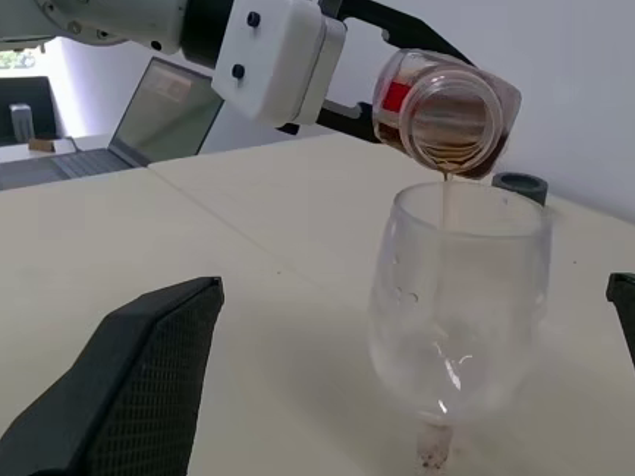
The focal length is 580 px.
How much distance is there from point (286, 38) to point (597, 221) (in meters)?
0.521

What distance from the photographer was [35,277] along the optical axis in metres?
0.481

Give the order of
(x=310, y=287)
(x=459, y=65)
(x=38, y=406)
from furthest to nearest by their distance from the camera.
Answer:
(x=310, y=287)
(x=459, y=65)
(x=38, y=406)

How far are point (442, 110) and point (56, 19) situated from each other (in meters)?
0.173

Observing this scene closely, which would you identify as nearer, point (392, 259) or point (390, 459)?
point (392, 259)

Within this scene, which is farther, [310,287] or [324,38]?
[310,287]

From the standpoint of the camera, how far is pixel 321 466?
1.013 feet

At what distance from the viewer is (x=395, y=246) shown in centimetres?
19.8

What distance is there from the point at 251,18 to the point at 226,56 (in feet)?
0.062

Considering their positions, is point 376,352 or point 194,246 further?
point 194,246

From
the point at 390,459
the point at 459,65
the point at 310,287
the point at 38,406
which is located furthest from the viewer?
the point at 310,287

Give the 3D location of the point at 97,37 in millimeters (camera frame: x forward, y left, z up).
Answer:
(264, 98, 90)

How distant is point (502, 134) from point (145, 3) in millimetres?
156

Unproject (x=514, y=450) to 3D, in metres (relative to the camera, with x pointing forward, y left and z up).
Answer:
(0.317, -0.111, -0.120)

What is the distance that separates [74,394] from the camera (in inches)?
2.60

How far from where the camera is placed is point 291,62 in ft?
0.691

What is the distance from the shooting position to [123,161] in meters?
0.965

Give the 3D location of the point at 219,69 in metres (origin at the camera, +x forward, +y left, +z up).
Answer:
(0.231, 0.038, 0.067)

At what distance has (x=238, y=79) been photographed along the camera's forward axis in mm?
223

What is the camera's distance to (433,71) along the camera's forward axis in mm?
199

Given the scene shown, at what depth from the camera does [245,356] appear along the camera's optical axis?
390 mm

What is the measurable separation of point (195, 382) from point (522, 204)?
0.151m

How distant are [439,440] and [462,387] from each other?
4.5 cm
